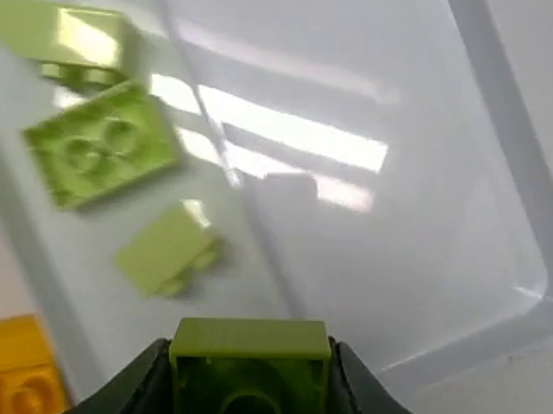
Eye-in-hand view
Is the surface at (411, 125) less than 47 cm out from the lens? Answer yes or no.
Yes
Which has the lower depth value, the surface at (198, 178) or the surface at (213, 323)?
Of the surface at (198, 178) and the surface at (213, 323), nearest the camera position is the surface at (213, 323).
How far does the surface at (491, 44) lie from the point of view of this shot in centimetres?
Relative to the camera, the surface at (491, 44) sits at a depth of 25.2 cm.
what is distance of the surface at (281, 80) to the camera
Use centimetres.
The range from the camera to the surface at (281, 80) is 25.8 cm.
